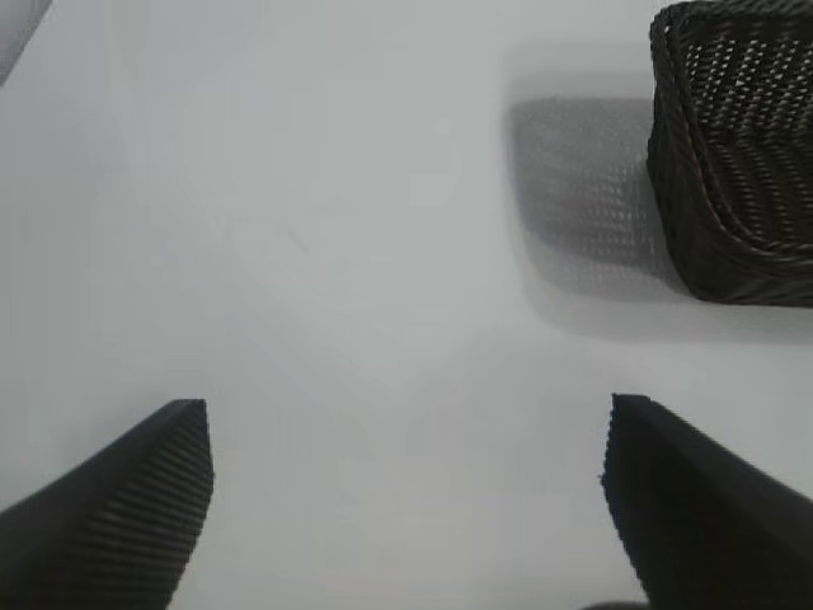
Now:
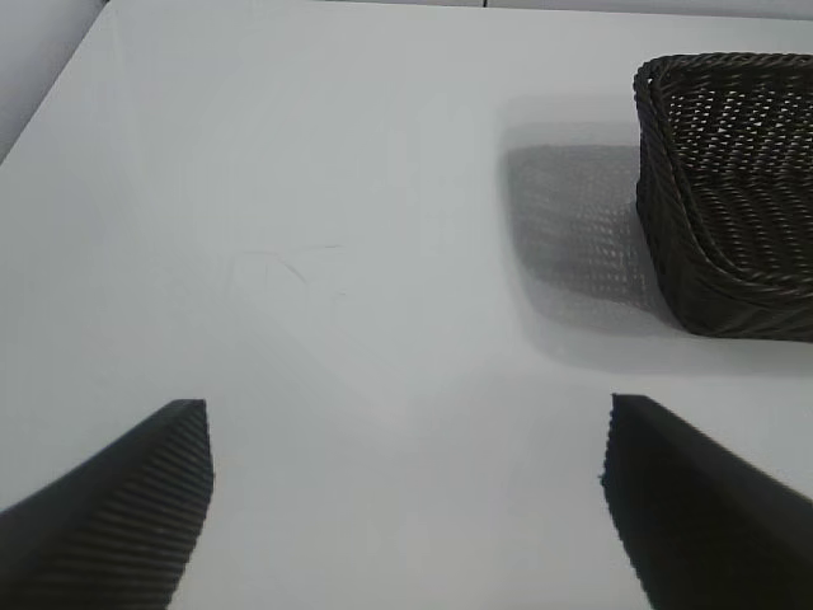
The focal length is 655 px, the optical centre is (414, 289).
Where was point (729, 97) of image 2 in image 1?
[750, 47]
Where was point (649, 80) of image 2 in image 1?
[667, 29]
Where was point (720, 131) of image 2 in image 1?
[739, 84]
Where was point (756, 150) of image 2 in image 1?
[774, 105]
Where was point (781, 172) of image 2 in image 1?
[800, 128]
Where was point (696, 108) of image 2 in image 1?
[715, 59]
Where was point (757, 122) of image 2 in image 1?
[778, 74]
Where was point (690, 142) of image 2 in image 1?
[706, 96]
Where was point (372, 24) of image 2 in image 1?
out of view
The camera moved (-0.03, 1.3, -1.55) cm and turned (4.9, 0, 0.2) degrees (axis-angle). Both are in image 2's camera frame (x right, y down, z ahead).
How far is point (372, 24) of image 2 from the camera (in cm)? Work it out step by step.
In image 1: out of view, so can't triangulate
Estimated depth ≈ 63.4 cm
